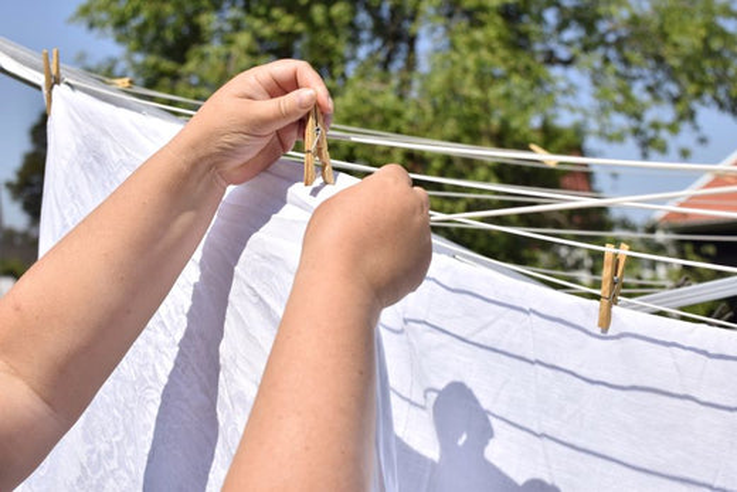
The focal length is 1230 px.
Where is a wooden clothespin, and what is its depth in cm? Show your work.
Pixel: (611, 284)
Edges: (603, 332), (621, 243)
Apparent span = √((621 − 603)² + (332 − 243)²) = 91 px
Actual span ≈ 7.2 cm
Depth = focal length × actual span / apparent span = 1230 × 7.2 / 91 = 97.3 cm
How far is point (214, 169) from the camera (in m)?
0.966
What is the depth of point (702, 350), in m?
0.950
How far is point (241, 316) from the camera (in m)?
1.008
